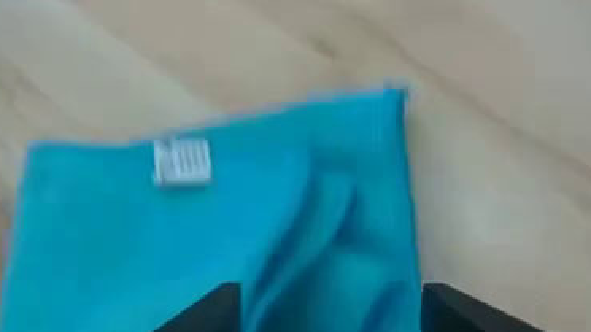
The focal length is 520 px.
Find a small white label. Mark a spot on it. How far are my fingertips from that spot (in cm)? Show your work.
Where the fingertips would meet: at (333, 301), depth ≈ 10.9 cm
Small white label: at (180, 153), depth ≈ 18.0 cm
Ahead = object depth - fingertip depth = 18.0 - 10.9 = 7.1 cm
Right of the fingertips ≈ -4.6 cm
Down from the fingertips ≈ -3.9 cm
Distance = √(ahead² + right² + down²) = √(7.1² + (-4.6)² + (-3.9)²) = 9.3 cm
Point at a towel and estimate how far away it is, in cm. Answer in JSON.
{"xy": [272, 210], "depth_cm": 16.3}
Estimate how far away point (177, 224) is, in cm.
17.5
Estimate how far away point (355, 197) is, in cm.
16.7
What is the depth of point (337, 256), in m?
0.16
